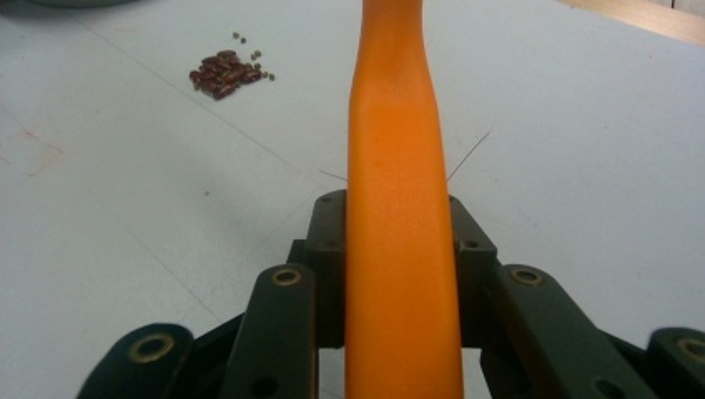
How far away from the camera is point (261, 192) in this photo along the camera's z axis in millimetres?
219

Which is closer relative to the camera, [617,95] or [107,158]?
[107,158]

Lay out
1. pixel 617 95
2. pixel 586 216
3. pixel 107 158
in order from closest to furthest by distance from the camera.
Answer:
1. pixel 586 216
2. pixel 107 158
3. pixel 617 95

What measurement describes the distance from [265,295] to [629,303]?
20.0cm

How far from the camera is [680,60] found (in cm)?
28.8

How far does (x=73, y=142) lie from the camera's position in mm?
240

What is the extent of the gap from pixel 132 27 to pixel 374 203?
33.7 cm

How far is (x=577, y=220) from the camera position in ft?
0.688

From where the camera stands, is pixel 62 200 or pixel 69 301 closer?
pixel 69 301

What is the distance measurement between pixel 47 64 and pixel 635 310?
430 mm

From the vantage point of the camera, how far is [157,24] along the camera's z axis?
31.4cm

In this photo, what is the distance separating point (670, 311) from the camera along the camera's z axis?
0.594ft

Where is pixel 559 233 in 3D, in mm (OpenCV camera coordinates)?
(118, 20, 205)

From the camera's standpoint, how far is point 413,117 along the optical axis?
91 millimetres

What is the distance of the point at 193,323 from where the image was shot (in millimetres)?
177

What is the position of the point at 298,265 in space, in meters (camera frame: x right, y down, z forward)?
(-0.011, 0.014, 0.076)

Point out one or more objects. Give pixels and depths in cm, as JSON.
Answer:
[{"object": "brush handle", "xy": [398, 250], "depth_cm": 7.7}]

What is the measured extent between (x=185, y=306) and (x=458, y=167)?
6.93 inches
